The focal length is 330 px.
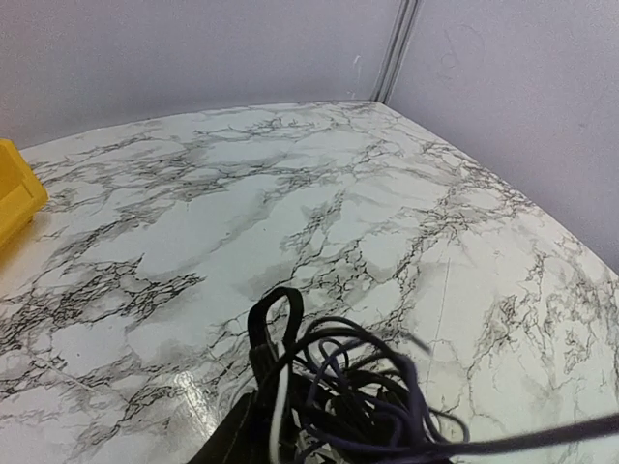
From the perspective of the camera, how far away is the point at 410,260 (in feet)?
1.005

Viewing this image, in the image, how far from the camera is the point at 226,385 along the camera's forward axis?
0.181 metres

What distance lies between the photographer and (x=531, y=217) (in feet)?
1.489

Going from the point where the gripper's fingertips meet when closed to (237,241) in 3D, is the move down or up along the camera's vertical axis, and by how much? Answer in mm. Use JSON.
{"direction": "up", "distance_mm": 51}

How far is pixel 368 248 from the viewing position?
0.306 meters

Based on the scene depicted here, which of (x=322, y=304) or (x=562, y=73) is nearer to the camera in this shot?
(x=322, y=304)

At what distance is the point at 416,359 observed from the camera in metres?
0.223

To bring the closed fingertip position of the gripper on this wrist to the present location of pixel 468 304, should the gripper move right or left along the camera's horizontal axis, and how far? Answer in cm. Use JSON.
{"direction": "right", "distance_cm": 14.1}

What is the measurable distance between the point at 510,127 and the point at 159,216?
0.622 m

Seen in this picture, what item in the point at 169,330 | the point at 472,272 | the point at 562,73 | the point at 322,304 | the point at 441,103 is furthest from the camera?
the point at 441,103

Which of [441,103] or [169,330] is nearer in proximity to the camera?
[169,330]

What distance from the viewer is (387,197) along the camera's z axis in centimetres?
38.3

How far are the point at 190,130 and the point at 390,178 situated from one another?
284 millimetres

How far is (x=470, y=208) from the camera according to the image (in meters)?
0.418

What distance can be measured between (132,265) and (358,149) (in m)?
0.355

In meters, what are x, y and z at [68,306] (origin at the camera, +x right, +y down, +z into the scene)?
(-0.180, 0.050, 0.187)

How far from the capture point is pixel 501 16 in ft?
1.548

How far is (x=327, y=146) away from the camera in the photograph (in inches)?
17.99

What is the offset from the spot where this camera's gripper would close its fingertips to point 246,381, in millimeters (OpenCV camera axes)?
(-44, 36, 94)

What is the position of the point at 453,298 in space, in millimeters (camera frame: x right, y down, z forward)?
(127, 55, 279)

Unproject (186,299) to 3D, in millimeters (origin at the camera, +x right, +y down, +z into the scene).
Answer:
(-94, 44, 221)

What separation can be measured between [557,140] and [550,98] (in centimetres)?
8.1

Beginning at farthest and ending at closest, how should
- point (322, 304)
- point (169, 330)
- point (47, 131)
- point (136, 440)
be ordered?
point (47, 131), point (322, 304), point (169, 330), point (136, 440)

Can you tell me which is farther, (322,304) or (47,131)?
(47,131)

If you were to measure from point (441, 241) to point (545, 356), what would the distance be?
167mm

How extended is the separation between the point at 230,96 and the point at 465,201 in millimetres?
421

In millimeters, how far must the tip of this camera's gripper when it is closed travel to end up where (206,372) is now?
119
